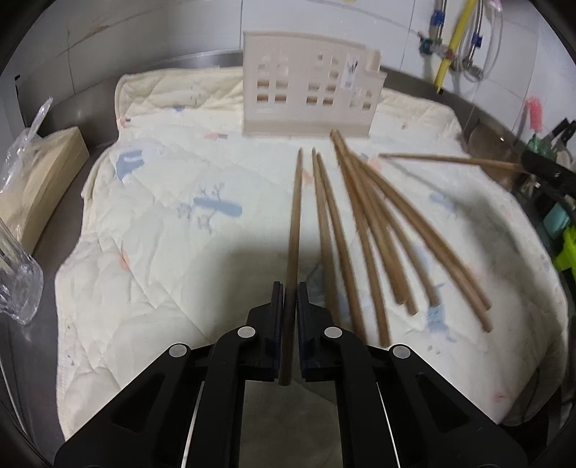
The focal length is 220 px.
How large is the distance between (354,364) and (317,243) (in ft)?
0.374

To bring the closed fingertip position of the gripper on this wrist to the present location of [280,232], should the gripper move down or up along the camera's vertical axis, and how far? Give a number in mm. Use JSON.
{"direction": "up", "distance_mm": 35}

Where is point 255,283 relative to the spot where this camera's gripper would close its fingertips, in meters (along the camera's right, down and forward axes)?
(-0.023, -0.001, 0.012)

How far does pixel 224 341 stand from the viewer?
7.2 cm

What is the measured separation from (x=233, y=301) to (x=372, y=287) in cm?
9.5

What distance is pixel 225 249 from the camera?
0.158m

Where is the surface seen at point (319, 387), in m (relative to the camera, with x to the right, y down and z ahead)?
(0.017, 0.088, 0.102)

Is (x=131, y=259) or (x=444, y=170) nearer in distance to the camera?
(x=131, y=259)

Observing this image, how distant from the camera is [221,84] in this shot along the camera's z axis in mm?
268

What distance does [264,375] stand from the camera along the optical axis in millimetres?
65

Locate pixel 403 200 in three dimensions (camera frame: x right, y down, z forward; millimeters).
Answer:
(118, -33, 208)

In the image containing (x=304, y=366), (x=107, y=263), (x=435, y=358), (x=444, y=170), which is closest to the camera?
(x=304, y=366)

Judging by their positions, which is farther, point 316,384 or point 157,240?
point 157,240

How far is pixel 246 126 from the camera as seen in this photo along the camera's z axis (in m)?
0.265

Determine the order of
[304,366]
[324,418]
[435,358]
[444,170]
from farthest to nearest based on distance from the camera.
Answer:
1. [444,170]
2. [435,358]
3. [324,418]
4. [304,366]

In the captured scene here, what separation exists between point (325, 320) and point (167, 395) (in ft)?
0.225

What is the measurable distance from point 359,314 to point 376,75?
0.284m

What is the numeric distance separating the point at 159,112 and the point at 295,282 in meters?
0.327

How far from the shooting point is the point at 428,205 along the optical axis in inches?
8.50

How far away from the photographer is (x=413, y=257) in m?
0.164

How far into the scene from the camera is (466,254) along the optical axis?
174 millimetres

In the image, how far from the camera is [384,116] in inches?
14.54

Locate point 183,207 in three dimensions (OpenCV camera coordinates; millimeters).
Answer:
(-94, -23, 179)

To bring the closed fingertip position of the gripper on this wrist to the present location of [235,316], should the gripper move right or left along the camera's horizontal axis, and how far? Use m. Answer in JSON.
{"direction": "left", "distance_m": 0.033}

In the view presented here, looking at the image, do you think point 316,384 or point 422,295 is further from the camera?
point 422,295

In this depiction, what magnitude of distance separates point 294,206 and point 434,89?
0.487m

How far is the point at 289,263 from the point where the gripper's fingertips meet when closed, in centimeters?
2.8
